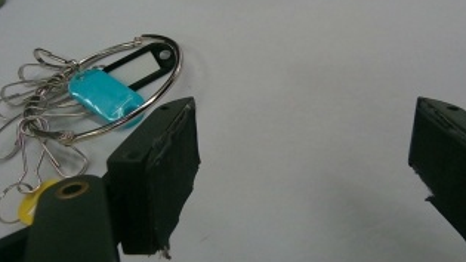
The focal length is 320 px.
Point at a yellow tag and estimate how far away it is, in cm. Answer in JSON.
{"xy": [24, 216], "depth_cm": 14.8}
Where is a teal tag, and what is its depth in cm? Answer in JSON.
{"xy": [110, 99], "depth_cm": 17.4}
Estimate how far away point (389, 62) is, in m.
0.173
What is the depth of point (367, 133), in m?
0.150
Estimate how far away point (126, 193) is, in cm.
6.5
